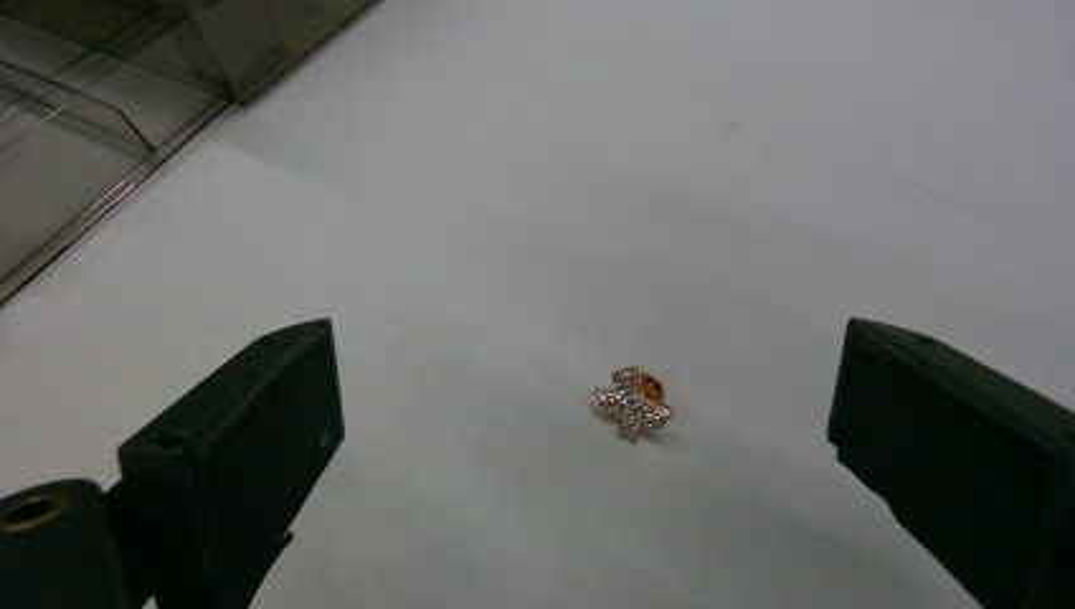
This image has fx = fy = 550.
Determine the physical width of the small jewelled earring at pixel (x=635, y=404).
Around 1.7 cm.
